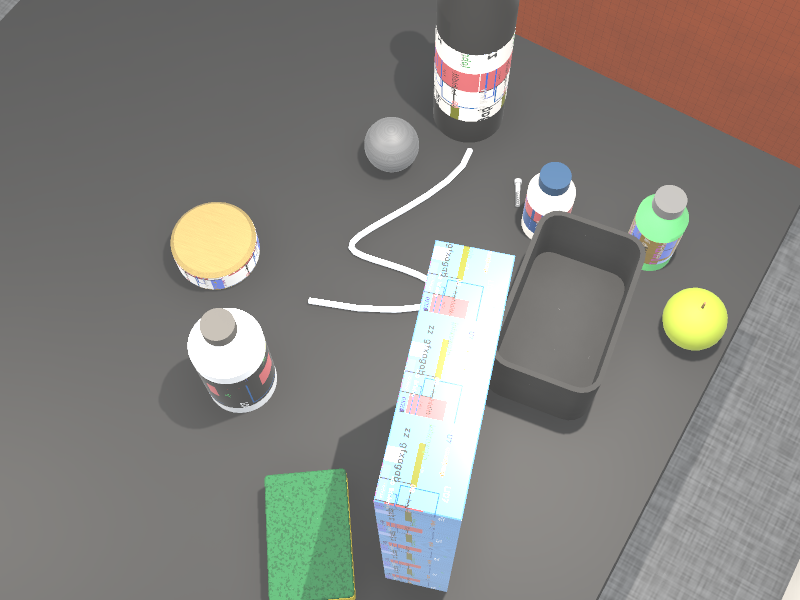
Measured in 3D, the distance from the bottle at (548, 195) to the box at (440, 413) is 38.0 cm.
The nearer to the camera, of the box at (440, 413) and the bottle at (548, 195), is the box.
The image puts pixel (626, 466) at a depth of 95.3 cm.
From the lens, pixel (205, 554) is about 92.5 cm away.
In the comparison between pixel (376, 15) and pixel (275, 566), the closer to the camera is pixel (275, 566).
